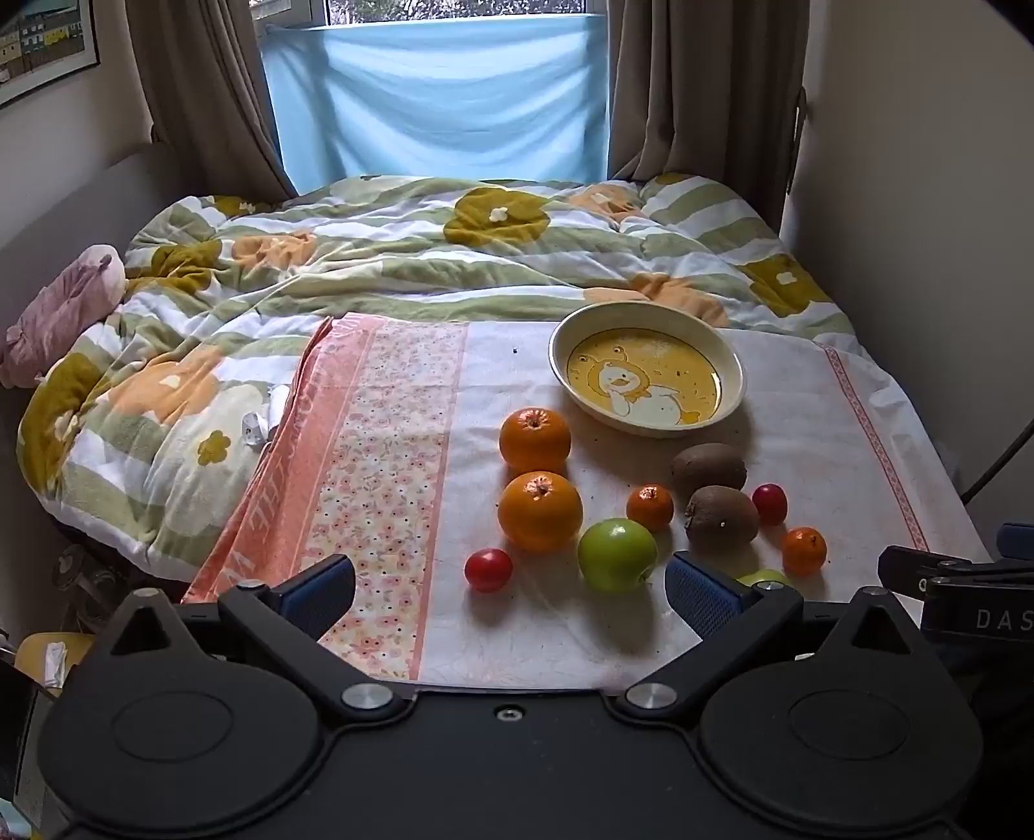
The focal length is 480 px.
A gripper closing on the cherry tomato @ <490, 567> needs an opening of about 3 cm.
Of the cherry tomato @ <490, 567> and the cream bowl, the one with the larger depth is the cream bowl.
